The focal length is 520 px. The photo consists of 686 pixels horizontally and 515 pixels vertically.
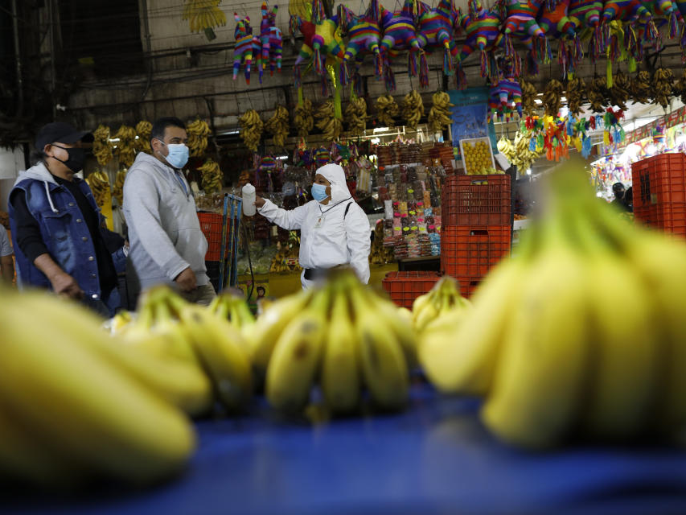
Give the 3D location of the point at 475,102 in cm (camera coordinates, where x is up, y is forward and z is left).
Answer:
(224, 759, -192)

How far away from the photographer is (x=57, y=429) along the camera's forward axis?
22.0 inches

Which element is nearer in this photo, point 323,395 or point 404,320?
point 323,395

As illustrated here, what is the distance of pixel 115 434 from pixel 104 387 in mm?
54

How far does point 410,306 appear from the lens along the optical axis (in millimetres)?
4672

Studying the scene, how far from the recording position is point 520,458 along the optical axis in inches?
26.1

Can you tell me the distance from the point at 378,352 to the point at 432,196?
616 cm

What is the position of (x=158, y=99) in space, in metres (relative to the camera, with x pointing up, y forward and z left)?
(2.41, 7.92, 2.82)

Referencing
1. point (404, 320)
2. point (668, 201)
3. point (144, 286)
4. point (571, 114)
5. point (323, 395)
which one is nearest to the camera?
point (323, 395)

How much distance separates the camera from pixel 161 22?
8.05m

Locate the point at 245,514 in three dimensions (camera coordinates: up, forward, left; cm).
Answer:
(-27, 55, 10)

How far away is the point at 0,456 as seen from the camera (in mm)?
593

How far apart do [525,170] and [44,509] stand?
30.8ft

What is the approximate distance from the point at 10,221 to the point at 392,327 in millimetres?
2888

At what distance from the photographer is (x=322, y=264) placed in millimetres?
4623

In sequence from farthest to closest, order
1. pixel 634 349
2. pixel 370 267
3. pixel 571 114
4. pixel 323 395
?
pixel 571 114
pixel 370 267
pixel 323 395
pixel 634 349

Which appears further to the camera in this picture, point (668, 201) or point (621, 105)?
point (621, 105)

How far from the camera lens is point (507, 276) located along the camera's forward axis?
2.60 feet

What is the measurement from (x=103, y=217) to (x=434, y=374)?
3149 mm

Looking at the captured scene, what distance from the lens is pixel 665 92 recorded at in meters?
7.48

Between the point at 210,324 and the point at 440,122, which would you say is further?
the point at 440,122

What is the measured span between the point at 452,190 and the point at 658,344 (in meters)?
4.17

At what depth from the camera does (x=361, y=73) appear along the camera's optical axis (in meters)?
7.75
